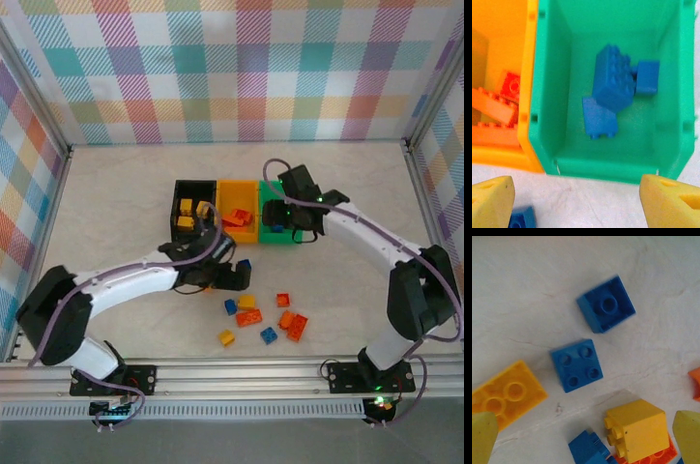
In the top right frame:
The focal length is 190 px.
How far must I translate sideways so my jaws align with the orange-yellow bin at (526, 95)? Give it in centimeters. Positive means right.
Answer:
-4.1
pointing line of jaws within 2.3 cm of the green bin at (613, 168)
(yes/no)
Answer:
No
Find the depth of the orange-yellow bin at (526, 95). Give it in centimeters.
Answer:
15.5
